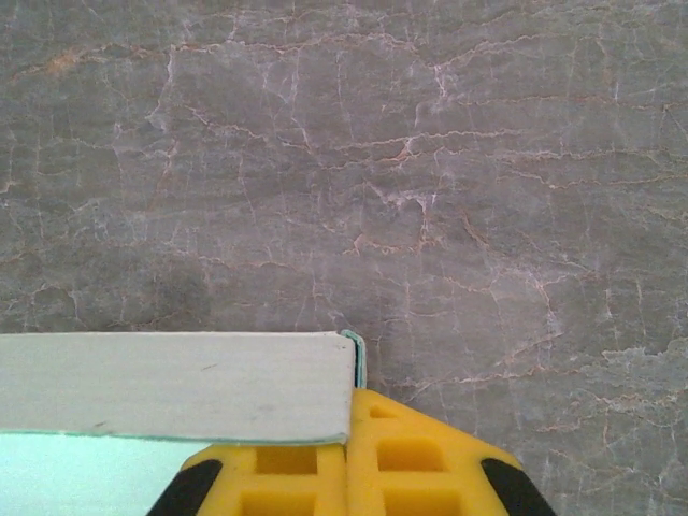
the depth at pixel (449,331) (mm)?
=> 202 mm
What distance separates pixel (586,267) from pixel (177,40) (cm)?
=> 25 cm
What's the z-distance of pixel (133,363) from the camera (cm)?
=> 9 cm
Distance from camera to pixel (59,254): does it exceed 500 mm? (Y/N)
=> N
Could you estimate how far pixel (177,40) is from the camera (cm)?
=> 23 cm
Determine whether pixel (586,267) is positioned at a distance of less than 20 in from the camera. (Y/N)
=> Y
